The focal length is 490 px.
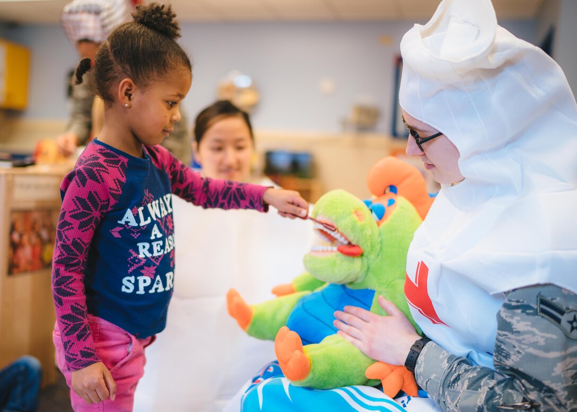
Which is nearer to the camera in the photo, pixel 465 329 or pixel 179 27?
pixel 465 329

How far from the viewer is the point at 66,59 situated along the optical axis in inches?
243

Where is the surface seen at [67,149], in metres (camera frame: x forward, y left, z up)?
(2.13, 0.95, 0.24)

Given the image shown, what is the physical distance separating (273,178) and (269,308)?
4190mm

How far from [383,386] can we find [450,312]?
7.9 inches

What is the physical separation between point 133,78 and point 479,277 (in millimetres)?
718

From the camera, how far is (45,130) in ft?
20.3

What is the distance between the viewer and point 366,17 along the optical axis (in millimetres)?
5219

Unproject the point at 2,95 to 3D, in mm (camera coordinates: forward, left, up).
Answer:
(5969, 3458, 1343)

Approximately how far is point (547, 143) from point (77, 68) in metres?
0.89

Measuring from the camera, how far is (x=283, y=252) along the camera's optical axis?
1.53m

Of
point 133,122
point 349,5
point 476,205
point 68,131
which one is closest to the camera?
point 476,205

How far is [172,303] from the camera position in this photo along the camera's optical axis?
1.45 metres

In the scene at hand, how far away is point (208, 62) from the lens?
5762 mm

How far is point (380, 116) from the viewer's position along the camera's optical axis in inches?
209

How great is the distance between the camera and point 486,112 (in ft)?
2.51

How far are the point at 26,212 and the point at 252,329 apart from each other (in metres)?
1.26

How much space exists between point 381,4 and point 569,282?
4632 mm

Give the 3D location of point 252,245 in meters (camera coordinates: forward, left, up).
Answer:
(1.56, 0.11, -0.13)

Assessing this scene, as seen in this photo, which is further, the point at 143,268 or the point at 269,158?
the point at 269,158

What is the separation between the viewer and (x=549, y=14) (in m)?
3.20

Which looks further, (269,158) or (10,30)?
(10,30)

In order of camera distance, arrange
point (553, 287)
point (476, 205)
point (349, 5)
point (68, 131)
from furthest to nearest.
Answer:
point (349, 5) > point (68, 131) > point (476, 205) > point (553, 287)
